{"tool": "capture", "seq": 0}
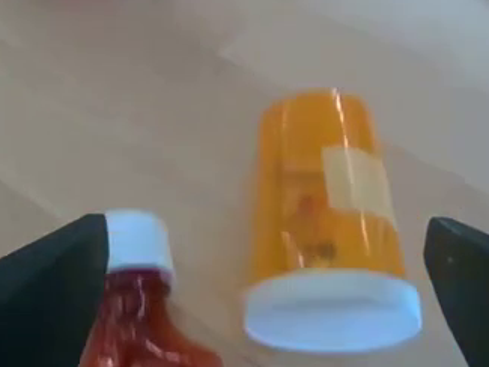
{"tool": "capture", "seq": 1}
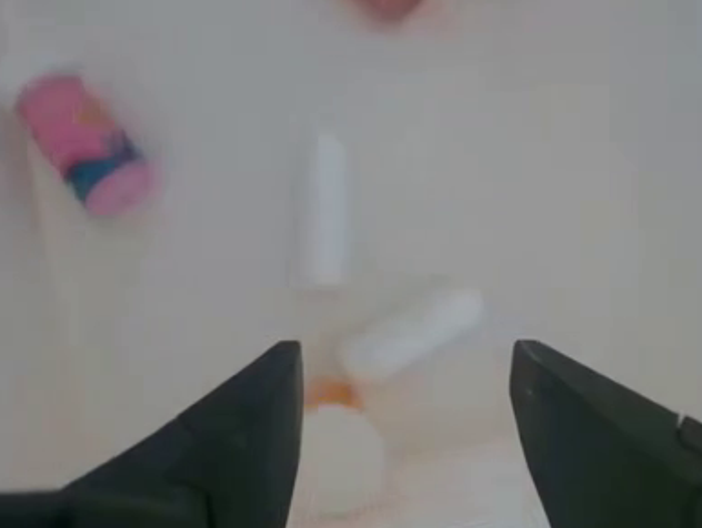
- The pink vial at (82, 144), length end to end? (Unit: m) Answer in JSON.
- {"result_m": 0.073}
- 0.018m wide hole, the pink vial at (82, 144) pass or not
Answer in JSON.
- {"result": false}
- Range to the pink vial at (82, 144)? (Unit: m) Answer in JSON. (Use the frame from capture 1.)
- {"result_m": 0.275}
